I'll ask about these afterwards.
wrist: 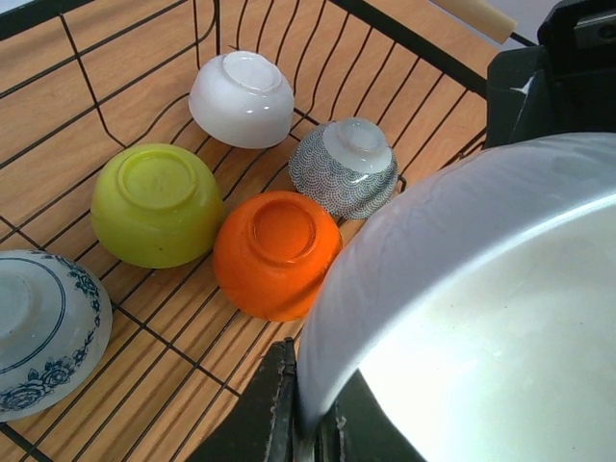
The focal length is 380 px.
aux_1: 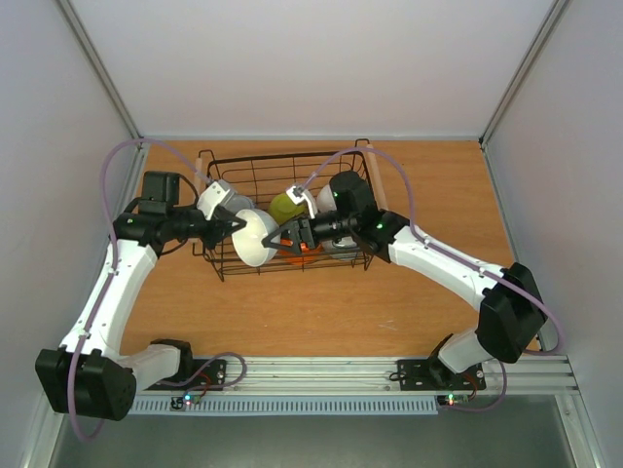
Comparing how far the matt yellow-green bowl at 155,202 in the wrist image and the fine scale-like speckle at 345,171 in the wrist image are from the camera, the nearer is the matt yellow-green bowl.
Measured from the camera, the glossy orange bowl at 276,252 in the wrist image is 0.284m away.
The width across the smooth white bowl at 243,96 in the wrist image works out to 0.102m.
